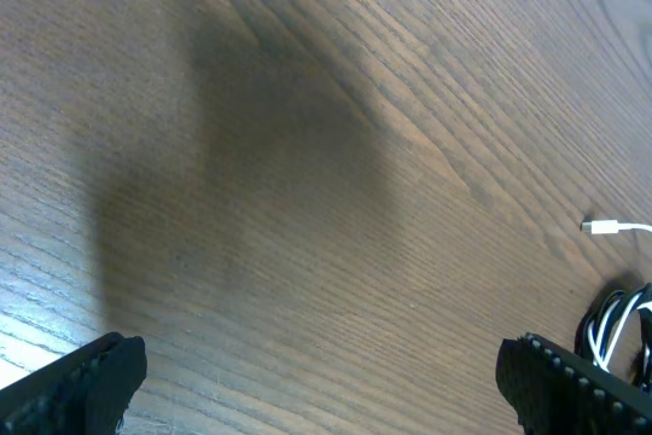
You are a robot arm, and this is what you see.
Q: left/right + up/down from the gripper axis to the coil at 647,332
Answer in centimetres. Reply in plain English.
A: The sideways and vertical offset from the gripper's axis to the coil at 647,332 is 28 cm right and 16 cm down.
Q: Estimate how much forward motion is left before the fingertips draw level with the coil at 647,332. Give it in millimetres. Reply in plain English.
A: The gripper's remaining advance to be level with the coil at 647,332 is 187 mm.
